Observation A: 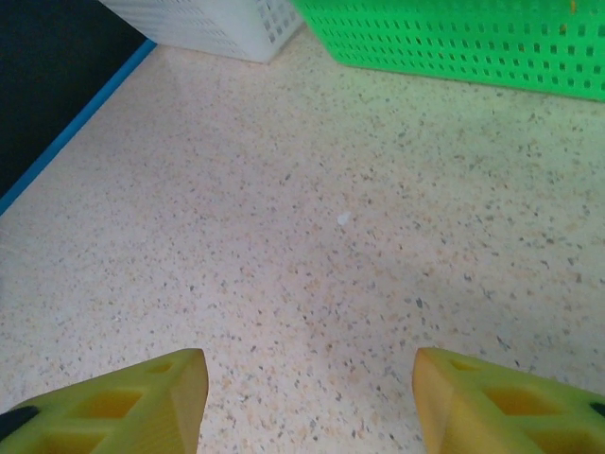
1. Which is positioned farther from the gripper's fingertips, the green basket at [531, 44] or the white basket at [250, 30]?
the white basket
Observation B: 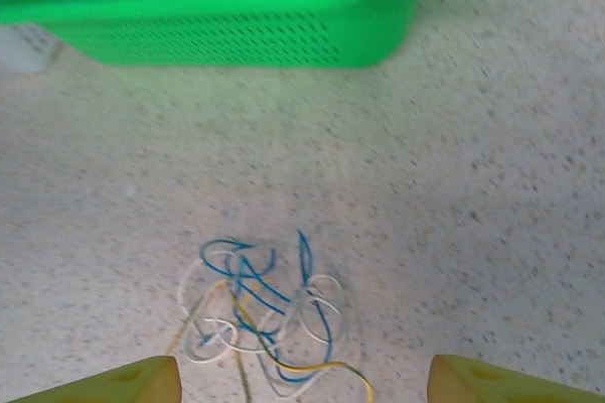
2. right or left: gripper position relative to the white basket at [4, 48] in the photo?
right
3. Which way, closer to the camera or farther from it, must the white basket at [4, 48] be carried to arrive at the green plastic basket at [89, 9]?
closer
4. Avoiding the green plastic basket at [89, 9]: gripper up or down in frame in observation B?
down
